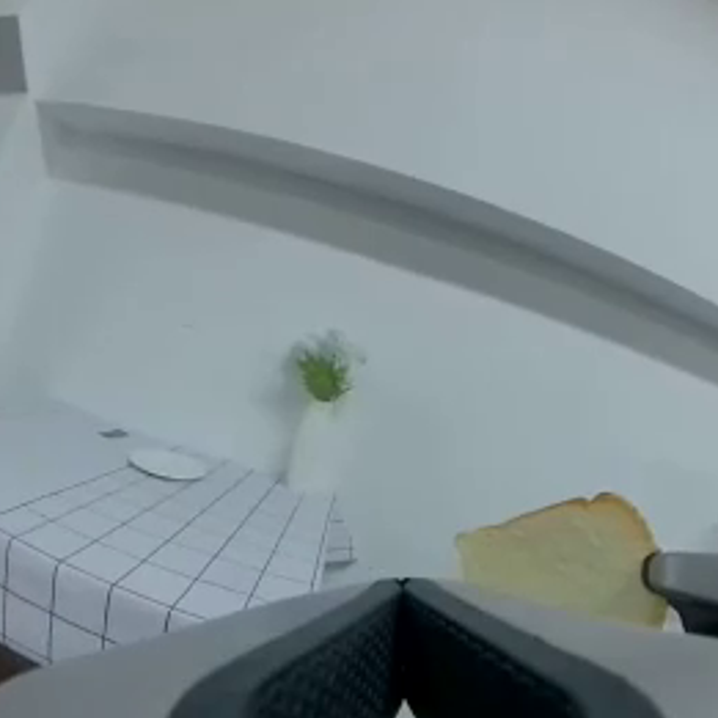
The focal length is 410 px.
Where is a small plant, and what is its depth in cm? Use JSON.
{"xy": [323, 364], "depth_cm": 85.6}
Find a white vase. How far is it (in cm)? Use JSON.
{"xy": [317, 452], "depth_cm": 89.1}
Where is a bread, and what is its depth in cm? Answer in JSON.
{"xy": [573, 554], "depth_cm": 24.8}
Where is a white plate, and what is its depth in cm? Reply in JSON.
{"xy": [158, 460], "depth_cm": 74.5}
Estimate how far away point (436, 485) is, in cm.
99.1
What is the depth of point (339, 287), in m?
0.962
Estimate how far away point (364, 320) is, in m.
0.969
